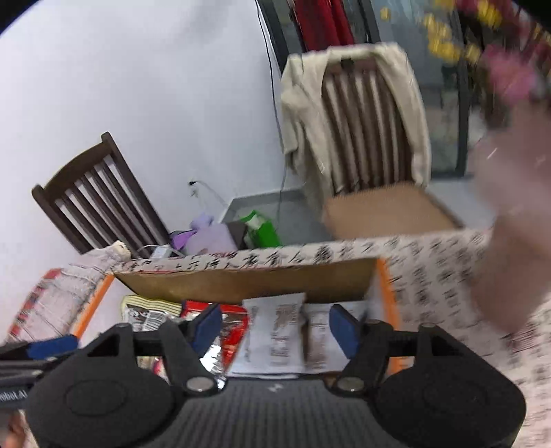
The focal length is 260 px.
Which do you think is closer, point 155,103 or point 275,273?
point 275,273

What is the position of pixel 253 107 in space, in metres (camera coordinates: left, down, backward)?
(0.134, -0.821, -1.321)

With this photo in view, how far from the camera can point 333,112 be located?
2.549 ft

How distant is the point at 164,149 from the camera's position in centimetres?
114.0

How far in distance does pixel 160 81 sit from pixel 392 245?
1400mm

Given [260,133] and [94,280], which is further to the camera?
[260,133]

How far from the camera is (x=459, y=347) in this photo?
0.07 m

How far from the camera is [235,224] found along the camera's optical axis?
951mm

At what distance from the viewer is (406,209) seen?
0.74 m

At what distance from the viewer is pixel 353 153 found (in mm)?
870

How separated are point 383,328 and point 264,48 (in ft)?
5.01

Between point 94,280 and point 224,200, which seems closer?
point 94,280

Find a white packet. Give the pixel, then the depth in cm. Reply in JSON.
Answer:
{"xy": [275, 334], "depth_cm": 21.1}

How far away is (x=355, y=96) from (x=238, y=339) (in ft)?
2.84

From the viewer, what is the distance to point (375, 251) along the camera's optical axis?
0.29 meters

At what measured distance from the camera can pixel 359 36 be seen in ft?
3.30

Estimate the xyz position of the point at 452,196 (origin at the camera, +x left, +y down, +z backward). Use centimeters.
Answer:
(-111.7, -32.8, -132.5)

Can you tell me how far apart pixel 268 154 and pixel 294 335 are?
1459 mm
